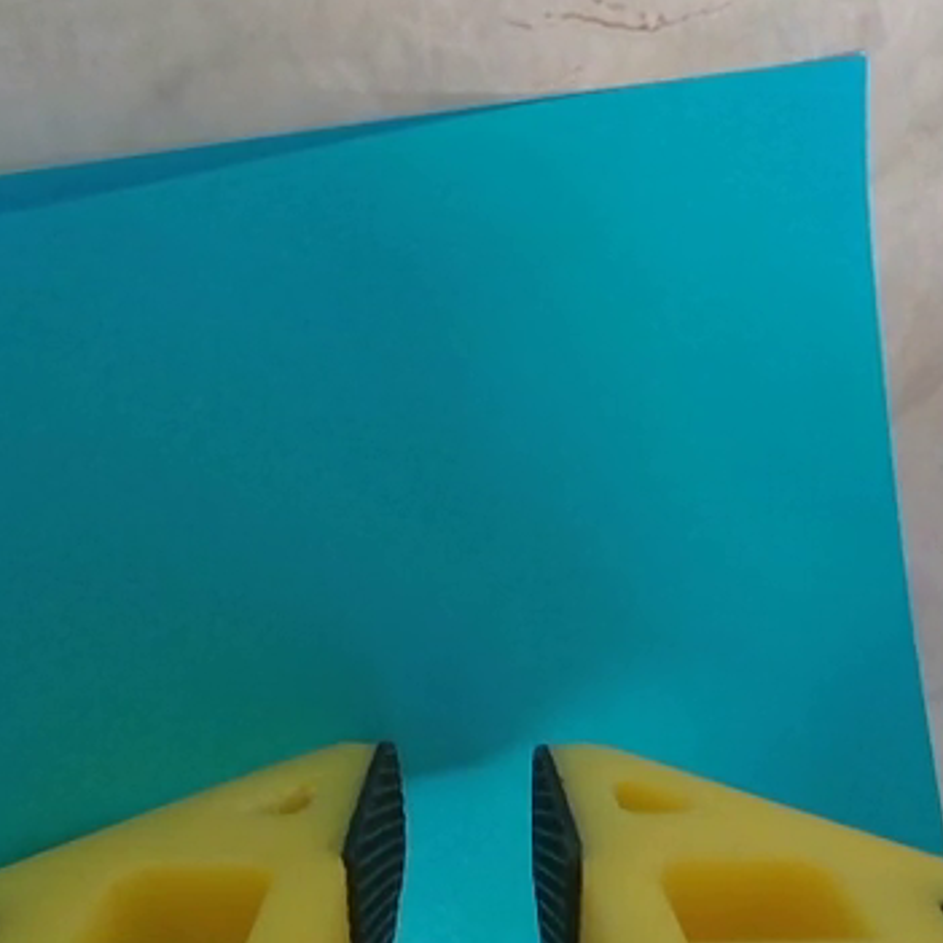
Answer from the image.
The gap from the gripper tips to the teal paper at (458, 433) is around 3.4 cm.
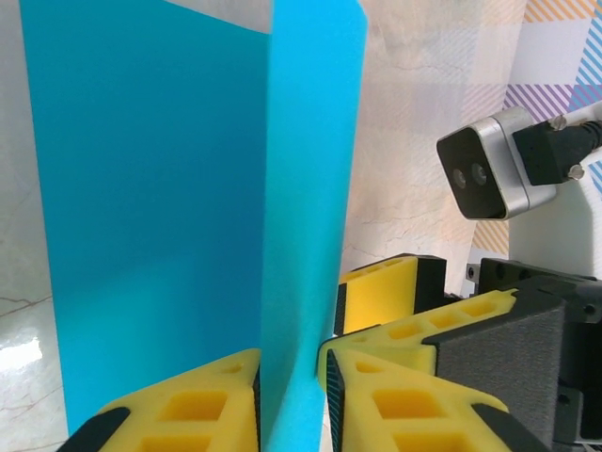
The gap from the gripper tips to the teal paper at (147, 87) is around 8.6 cm.
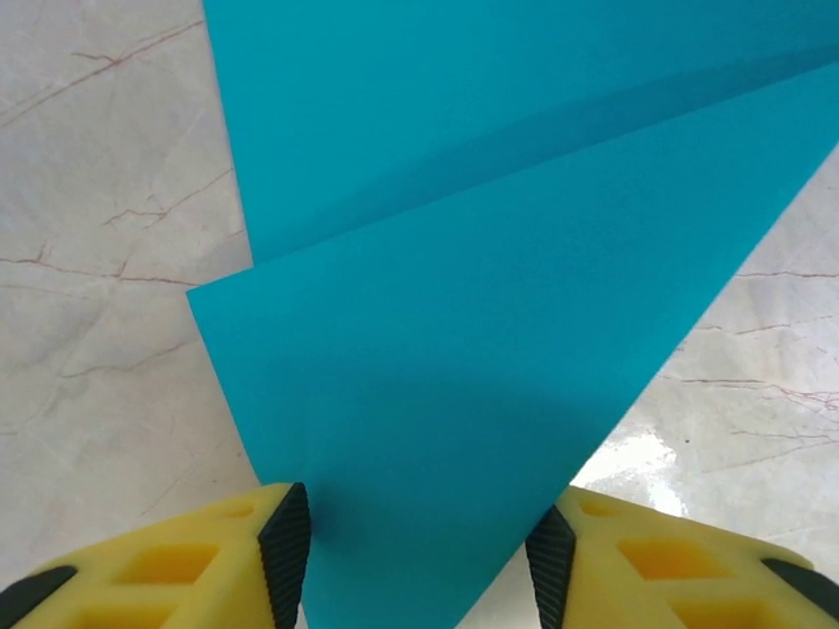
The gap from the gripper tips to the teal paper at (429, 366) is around 2.7 cm.
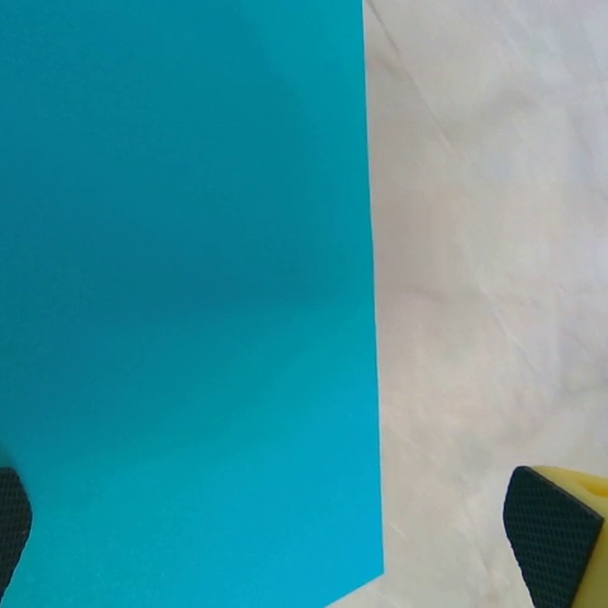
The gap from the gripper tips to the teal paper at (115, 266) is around 5.1 cm.
